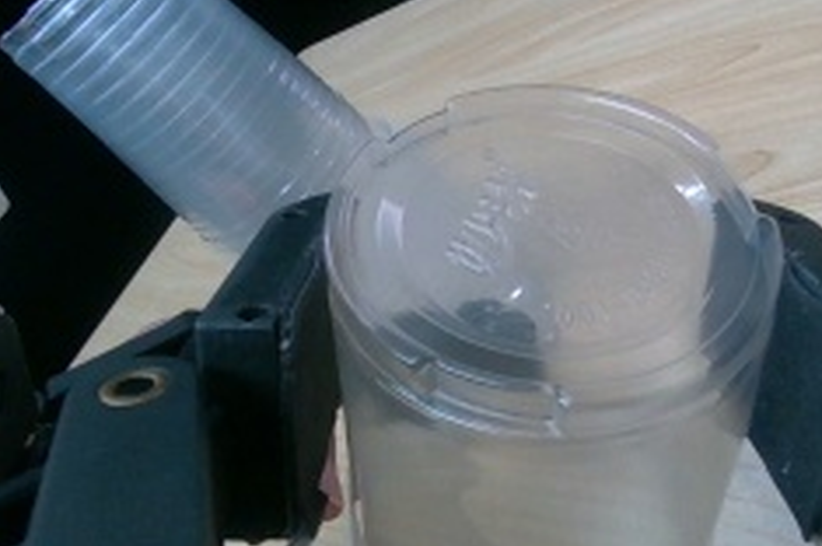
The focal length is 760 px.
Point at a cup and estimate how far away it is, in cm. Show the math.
Position in the image: (554, 250)
Edges: (341, 364), (760, 364)
Size in pixels = 760 - 341 = 419 px
Physical size: about 5.0 cm
Distance = focal length * physical size / size in pixels = 760 * 5.0 / 419 = 9.1 cm
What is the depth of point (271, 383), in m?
0.08
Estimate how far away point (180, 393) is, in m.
0.07
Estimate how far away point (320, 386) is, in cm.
9.0
